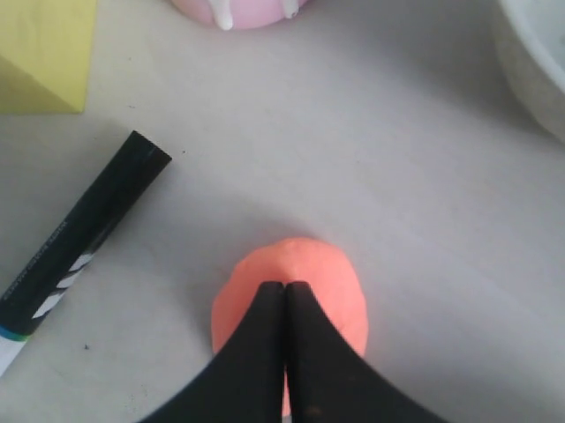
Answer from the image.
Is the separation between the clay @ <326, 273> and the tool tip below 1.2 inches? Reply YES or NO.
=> YES
